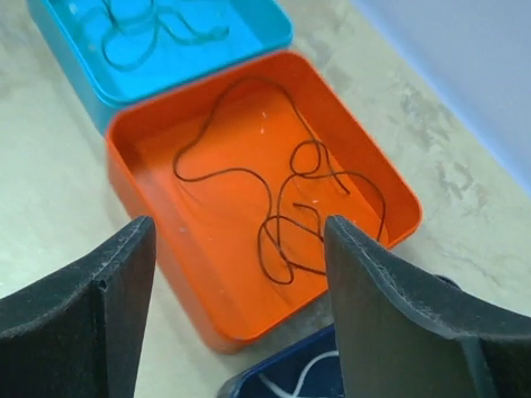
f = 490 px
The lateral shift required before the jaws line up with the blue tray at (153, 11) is 8.7 centimetres to the left.
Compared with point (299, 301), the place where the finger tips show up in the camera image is higher.
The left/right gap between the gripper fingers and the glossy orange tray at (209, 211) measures 2.6 centimetres to the left.
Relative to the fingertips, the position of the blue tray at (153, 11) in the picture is higher.
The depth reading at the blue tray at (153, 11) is 47.5 centimetres.
